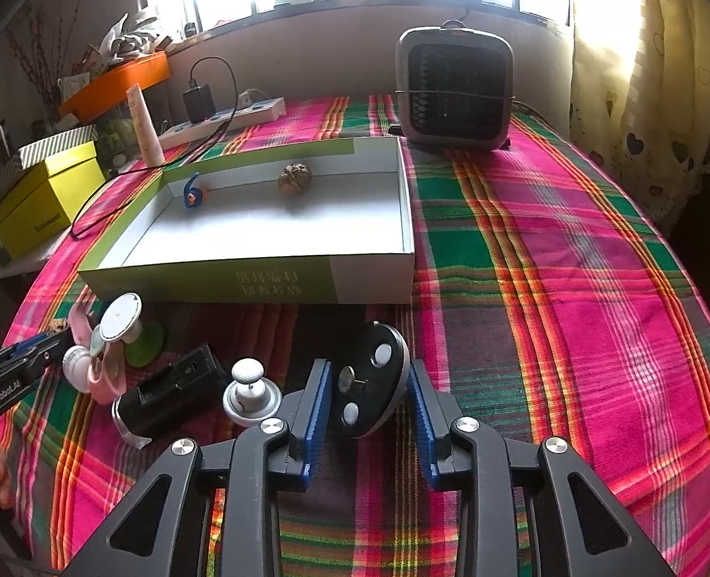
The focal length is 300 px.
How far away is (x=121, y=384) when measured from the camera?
0.13 meters

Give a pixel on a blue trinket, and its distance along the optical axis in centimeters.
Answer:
(194, 193), 23.6 centimeters

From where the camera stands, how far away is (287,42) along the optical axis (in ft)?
1.48

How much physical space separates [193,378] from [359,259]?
92 millimetres

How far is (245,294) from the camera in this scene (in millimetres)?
155

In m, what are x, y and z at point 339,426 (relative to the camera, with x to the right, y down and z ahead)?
(-0.006, 0.054, 0.108)

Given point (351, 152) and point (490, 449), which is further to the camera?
point (351, 152)

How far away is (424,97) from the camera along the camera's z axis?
0.24m

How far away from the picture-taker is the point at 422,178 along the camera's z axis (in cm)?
24.0

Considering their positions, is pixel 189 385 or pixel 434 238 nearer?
pixel 189 385

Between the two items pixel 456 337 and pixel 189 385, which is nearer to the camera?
pixel 189 385

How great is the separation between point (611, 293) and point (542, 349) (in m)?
0.08

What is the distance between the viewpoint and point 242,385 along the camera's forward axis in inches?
4.43

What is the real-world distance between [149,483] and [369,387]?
0.08 metres

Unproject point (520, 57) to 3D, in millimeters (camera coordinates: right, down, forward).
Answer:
(338, -485, 412)

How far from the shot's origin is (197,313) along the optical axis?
6.48 inches

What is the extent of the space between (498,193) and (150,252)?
299 millimetres

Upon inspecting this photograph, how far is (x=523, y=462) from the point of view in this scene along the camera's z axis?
6.0 cm
